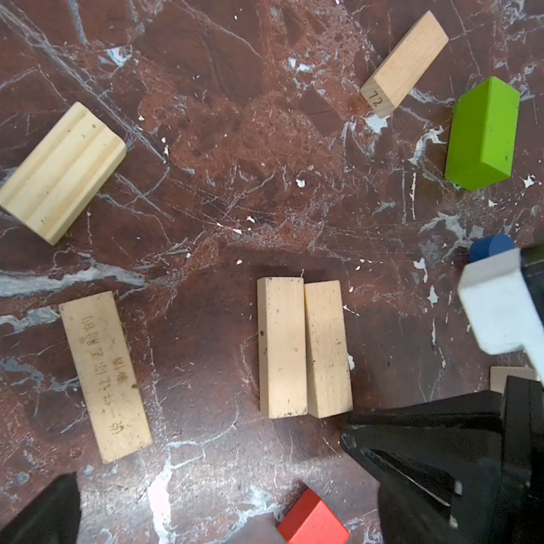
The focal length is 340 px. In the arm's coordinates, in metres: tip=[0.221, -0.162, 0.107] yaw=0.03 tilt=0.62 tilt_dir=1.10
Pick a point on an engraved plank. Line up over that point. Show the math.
Engraved plank: pixel (107, 376)
Spot straight below the gripper: (170, 412)
Gap right in the picture ≈ -0.033 m
Gap up in the picture ≈ 0.022 m
Picture right, in the arm's axes = (cos(yaw), sin(yaw)) = (cos(0.03), sin(0.03)) = (1.000, 0.030)
Picture up, in the arm's axes = (-sin(yaw), cos(yaw)) = (-0.030, 1.000)
Move = gap right × picture right + gap up × picture up = -0.033 × (1.000, 0.030) + 0.022 × (-0.030, 1.000) = (-0.034, 0.021) m
Target = tip + move = (0.221, -0.162) + (-0.034, 0.021) = (0.187, -0.141) m
Length of the move = √((-0.034)² + 0.021²) = 0.040 m
Lined up before moving (within 0.02 m)? 0.040 ≥ 0.02, so no
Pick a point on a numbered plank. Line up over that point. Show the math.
Numbered plank: pixel (406, 64)
Spot straight below the gripper: (170, 412)
Gap right in the picture ≈ 0.155 m
Gap up in the picture ≈ 0.211 m
Picture right, in the arm's axes = (cos(yaw), sin(yaw)) = (cos(0.03), sin(0.03)) = (1.000, 0.030)
Picture up, in the arm's axes = (-sin(yaw), cos(yaw)) = (-0.030, 1.000)
Move = gap right × picture right + gap up × picture up = 0.155 × (1.000, 0.030) + 0.211 × (-0.030, 1.000) = (0.149, 0.216) m
Target = tip + move = (0.221, -0.162) + (0.149, 0.216) = (0.370, 0.054) m
Length of the move = √(0.149² + 0.216²) = 0.262 m
Lined up before moving (within 0.02 m)? 0.262 ≥ 0.02, so no
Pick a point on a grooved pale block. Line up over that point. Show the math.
Grooved pale block: pixel (60, 173)
Spot straight below the gripper: (170, 412)
Gap right in the picture ≈ -0.057 m
Gap up in the picture ≈ 0.114 m
Picture right, in the arm's axes = (cos(yaw), sin(yaw)) = (cos(0.03), sin(0.03)) = (1.000, 0.030)
Picture up, in the arm's axes = (-sin(yaw), cos(yaw)) = (-0.030, 1.000)
Move = gap right × picture right + gap up × picture up = -0.057 × (1.000, 0.030) + 0.114 × (-0.030, 1.000) = (-0.060, 0.112) m
Target = tip + move = (0.221, -0.162) + (-0.060, 0.112) = (0.161, -0.050) m
Length of the move = √((-0.060)² + 0.112²) = 0.127 m
Lined up before moving (within 0.02 m)? 0.127 ≥ 0.02, so no
